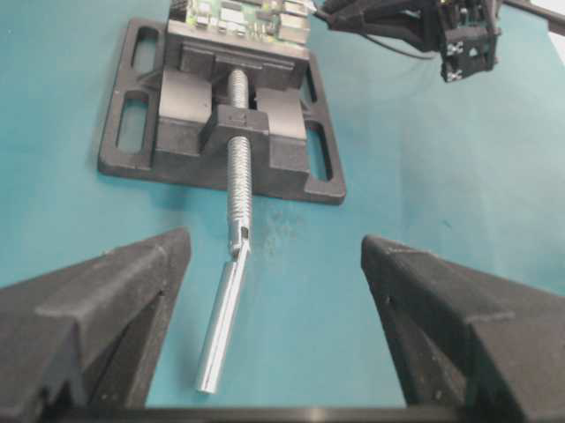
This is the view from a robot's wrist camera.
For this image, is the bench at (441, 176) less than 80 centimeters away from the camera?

yes

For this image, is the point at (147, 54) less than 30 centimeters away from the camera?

no

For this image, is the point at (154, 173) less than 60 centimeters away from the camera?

yes

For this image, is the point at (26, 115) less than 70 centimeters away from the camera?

yes

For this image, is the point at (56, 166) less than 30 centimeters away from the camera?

no

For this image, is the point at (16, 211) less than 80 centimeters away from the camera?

yes

